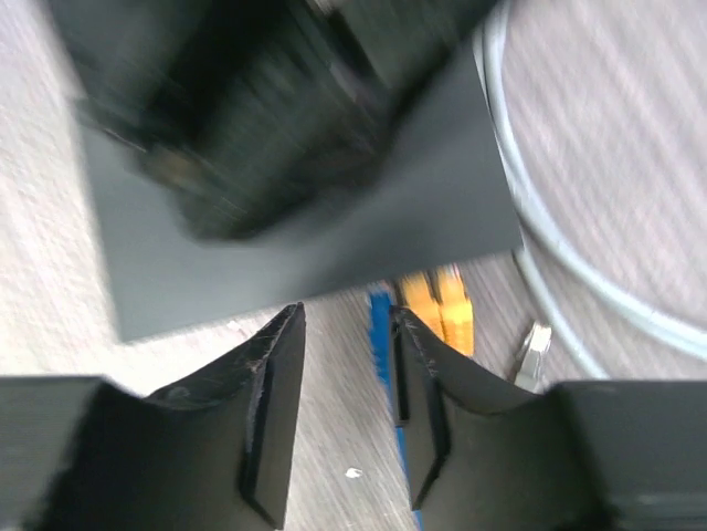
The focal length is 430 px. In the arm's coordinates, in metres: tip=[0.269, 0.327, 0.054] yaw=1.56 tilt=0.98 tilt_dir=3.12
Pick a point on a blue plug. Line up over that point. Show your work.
Blue plug: pixel (381, 321)
Spot straight below the gripper: (347, 315)
Offset right in the image ≈ 0.013 m
Offset up in the image ≈ -0.002 m
Image right, in the arm's axes = (cos(yaw), sin(yaw)) = (cos(1.56), sin(1.56)) = (0.011, 1.000)
Image up, in the arm's axes = (-sin(yaw), cos(yaw)) = (-1.000, 0.011)
Move = offset right · image right + offset up · image up = 0.013 · (0.011, 1.000) + (-0.002) · (-1.000, 0.011) = (0.002, 0.013) m
Target = tip + move = (0.269, 0.327) + (0.002, 0.013) = (0.271, 0.340) m
Length of the move = √(0.002² + 0.013²) = 0.013 m
Lined up to begin with (within 0.02 m)? 0.013 < 0.02, so yes
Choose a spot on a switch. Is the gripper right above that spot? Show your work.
Switch: pixel (331, 221)
Spot straight below the gripper: (347, 315)
Offset right in the image ≈ -0.006 m
Offset up in the image ≈ 0.035 m
Image right, in the arm's axes = (cos(yaw), sin(yaw)) = (cos(1.56), sin(1.56)) = (0.011, 1.000)
Image up, in the arm's axes = (-sin(yaw), cos(yaw)) = (-1.000, 0.011)
Move = offset right · image right + offset up · image up = -0.006 · (0.011, 1.000) + 0.035 · (-1.000, 0.011) = (-0.035, -0.006) m
Target = tip + move = (0.269, 0.327) + (-0.035, -0.006) = (0.234, 0.321) m
Length of the move = √((-0.035)² + (-0.006)²) = 0.036 m
Lined up (within 0.02 m)? 0.036 ≥ 0.02, so no
